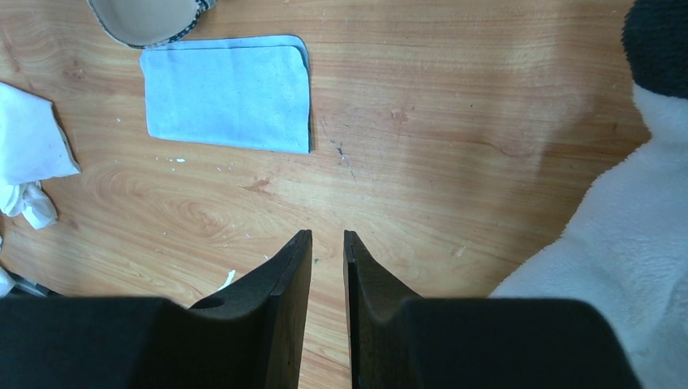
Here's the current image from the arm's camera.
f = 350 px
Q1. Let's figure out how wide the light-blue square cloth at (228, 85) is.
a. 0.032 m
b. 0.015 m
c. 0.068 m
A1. c

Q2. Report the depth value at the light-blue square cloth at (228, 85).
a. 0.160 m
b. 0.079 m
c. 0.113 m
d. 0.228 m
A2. d

